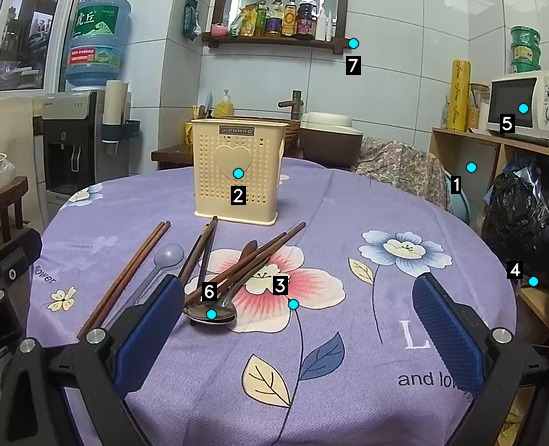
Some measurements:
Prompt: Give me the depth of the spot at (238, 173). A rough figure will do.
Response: 16 in

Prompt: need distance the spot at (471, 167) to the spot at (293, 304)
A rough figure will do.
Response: 54 in

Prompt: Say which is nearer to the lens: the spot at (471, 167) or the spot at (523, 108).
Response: the spot at (523, 108)

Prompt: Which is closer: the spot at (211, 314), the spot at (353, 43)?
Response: the spot at (211, 314)

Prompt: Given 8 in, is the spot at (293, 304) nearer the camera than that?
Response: no

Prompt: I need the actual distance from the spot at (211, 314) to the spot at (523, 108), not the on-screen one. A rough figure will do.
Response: 44 in

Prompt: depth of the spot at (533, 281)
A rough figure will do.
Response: 22 in

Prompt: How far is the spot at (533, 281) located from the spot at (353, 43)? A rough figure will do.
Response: 52 in

